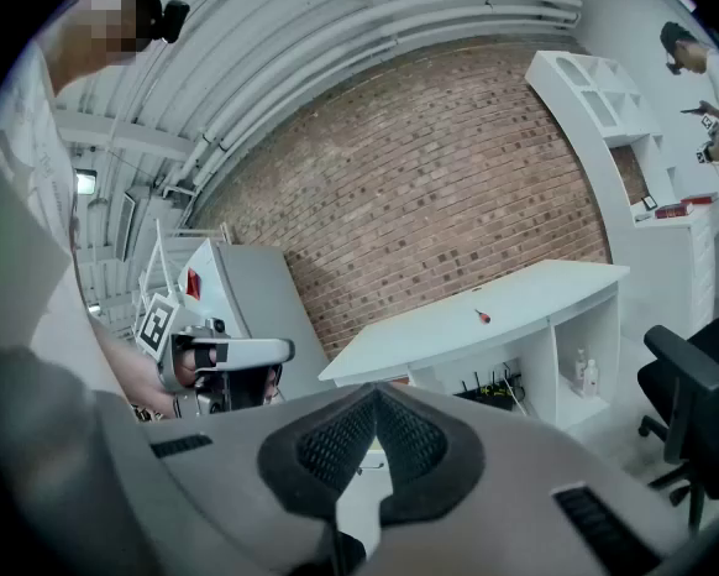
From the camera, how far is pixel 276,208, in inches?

Approximately 53.9 inches.

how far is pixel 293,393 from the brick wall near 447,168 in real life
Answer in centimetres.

Approximately 158.1 centimetres.

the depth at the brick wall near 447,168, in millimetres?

Approximately 932 millimetres.

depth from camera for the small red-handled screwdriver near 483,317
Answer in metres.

Approximately 0.536 metres.

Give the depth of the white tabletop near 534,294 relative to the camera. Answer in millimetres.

Approximately 514 millimetres.

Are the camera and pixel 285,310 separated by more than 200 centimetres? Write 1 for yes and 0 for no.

0

